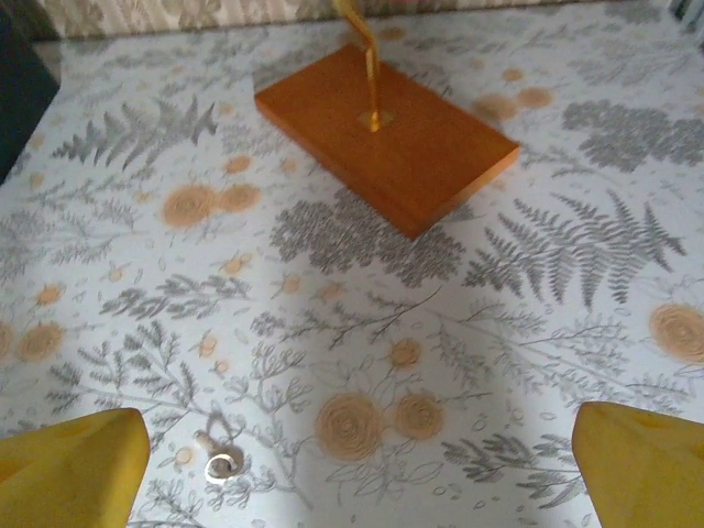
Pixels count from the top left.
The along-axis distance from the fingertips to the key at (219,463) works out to 10.3 cm.
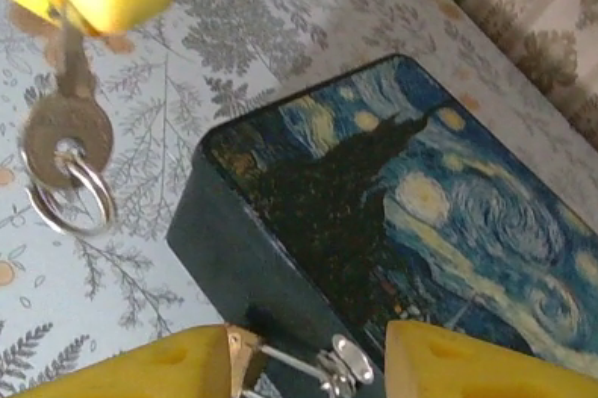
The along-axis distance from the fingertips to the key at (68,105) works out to 1.0 cm.
